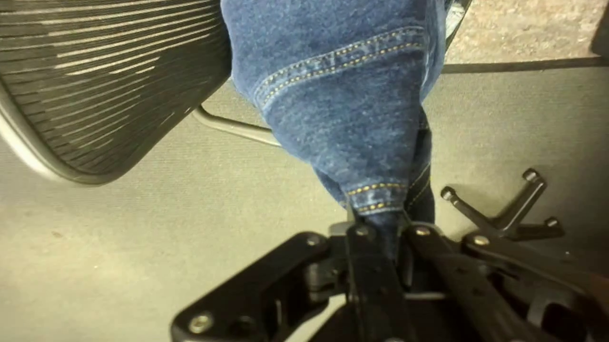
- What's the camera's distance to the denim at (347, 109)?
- I'd estimate 156 millimetres.
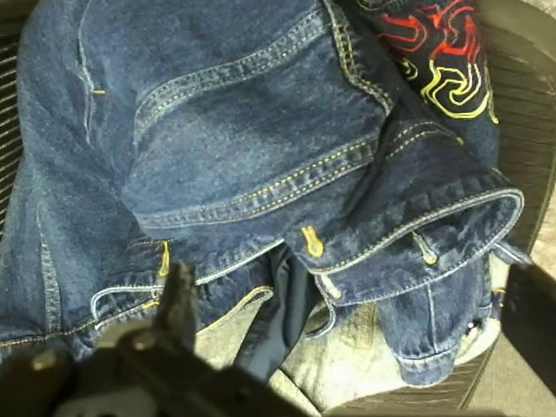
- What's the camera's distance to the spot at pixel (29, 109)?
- I'd estimate 406 millimetres.
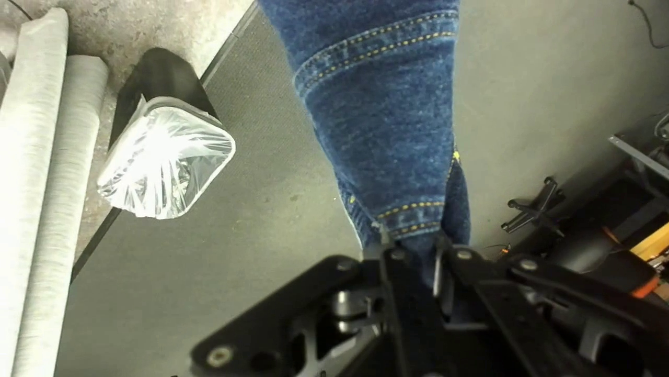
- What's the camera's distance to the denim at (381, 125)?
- I'd estimate 144 millimetres.
